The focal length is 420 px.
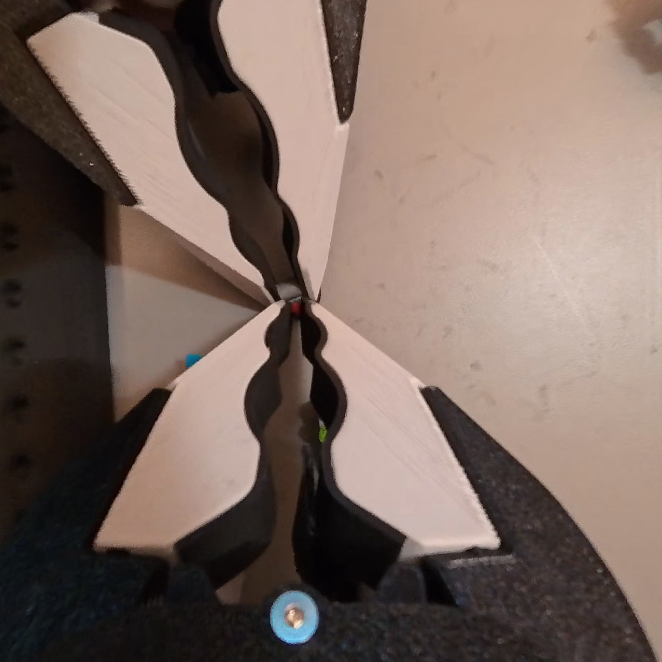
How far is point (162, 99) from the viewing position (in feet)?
0.329

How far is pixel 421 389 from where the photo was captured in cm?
9.6

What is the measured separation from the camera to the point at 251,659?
1.78 inches

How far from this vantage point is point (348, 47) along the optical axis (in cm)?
10.5

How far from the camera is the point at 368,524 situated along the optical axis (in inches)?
2.58

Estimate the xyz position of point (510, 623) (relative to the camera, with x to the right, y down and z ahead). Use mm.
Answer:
(23, 38, 55)

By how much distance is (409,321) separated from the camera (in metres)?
0.165

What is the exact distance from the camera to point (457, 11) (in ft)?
0.548

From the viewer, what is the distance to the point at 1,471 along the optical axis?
0.144 metres

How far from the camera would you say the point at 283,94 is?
10.7 cm
